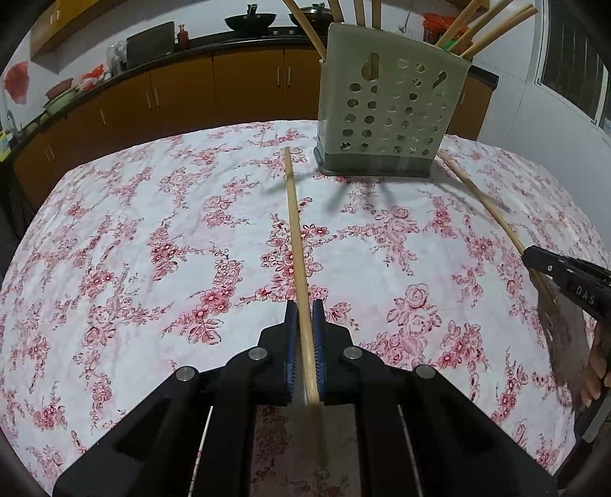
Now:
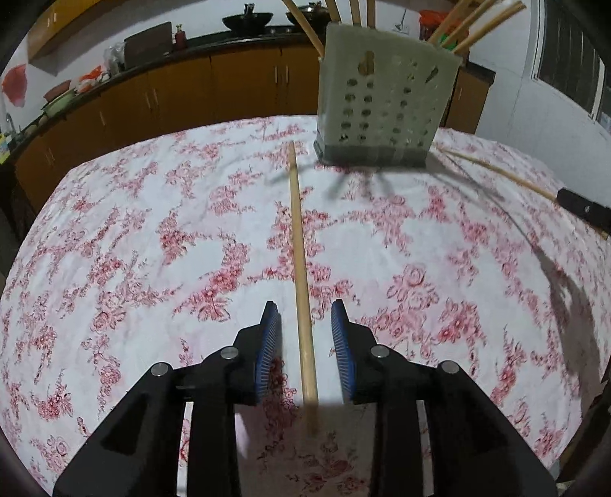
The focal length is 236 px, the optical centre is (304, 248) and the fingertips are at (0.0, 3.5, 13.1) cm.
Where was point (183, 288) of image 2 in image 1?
[174, 307]
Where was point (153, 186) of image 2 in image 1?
[146, 193]
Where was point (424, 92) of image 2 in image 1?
[431, 98]
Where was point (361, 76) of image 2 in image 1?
[365, 80]
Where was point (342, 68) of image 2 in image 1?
[345, 71]
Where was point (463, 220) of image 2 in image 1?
[468, 234]
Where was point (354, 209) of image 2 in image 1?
[354, 224]
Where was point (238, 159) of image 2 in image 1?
[234, 166]
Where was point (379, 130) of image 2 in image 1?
[383, 138]
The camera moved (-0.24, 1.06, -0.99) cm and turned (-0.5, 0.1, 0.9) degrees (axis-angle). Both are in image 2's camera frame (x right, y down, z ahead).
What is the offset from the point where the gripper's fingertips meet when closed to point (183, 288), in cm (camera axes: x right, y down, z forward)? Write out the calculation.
In image 1: (174, 307)
Lens distortion: too large to triangulate
Depth by eye ≈ 13.8 cm
Right of the camera ≈ -7.9 cm
Down from the camera ≈ 2.6 cm
From the fingertips = (right, down, depth) - fingertips = (-7.9, 2.6, 13.8) - (0.0, 3.5, 13.1) = (-7.9, -0.9, 0.7) cm
Between the fingers? no
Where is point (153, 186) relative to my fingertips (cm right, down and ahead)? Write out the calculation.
In image 1: (146, 193)
Lens distortion: too large to triangulate
Depth by eye ≈ 20.8 cm
Right of the camera ≈ -16.2 cm
Down from the camera ≈ -6.6 cm
From the fingertips = (right, down, depth) - fingertips = (-16.2, -6.6, 20.8) - (0.0, 3.5, 13.1) = (-16.2, -10.1, 7.7) cm
Between the fingers? no
